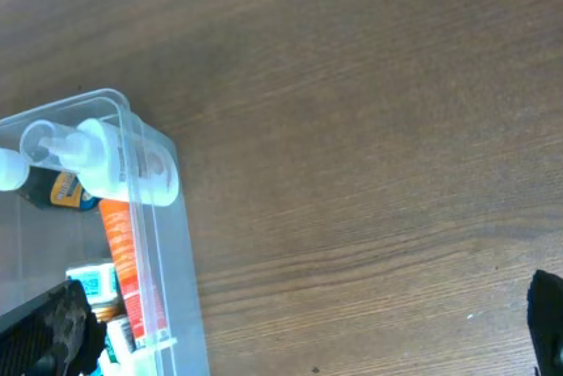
Operator: fingertips—the box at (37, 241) distance, in m?
Robot: ~0.352 m
Operator: Compute the distance along the gripper's forward axis from the finger tips to the white cap at (1, 169). Report lengths in m.
Robot: ~0.198 m
Operator: Looking down from my wrist, is the white cap at (1, 169) off to my left? Yes or no?
Robot: yes
